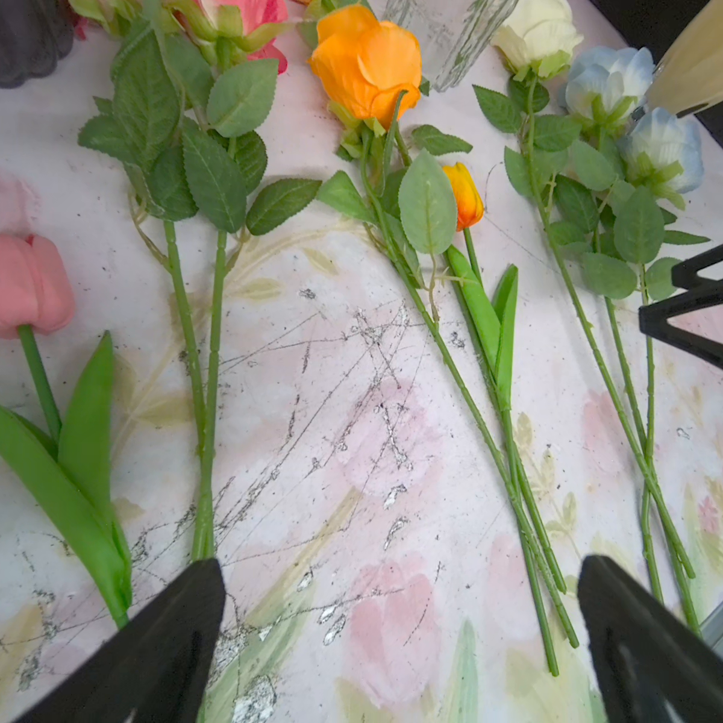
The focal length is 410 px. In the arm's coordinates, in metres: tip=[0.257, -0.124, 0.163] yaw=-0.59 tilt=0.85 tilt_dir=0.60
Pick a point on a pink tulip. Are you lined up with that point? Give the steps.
Pink tulip: pixel (17, 284)
Going straight down, the gripper lands at: (296, 528)
Gap right in the picture ≈ -0.129 m
Gap up in the picture ≈ 0.095 m
Picture right, in the arm's axes = (cos(yaw), sin(yaw)) = (cos(-0.59), sin(-0.59)) = (0.831, -0.556)
Picture up, in the arm's axes = (-sin(yaw), cos(yaw)) = (0.556, 0.831)
Move = gap right × picture right + gap up × picture up = -0.129 × (0.831, -0.556) + 0.095 × (0.556, 0.831) = (-0.054, 0.151) m
New position = tip + move = (0.257, -0.124) + (-0.054, 0.151) = (0.203, 0.027) m
Length of the move = √((-0.054)² + 0.151²) = 0.160 m
Lined up (within 0.02 m)? 0.160 ≥ 0.02, so no
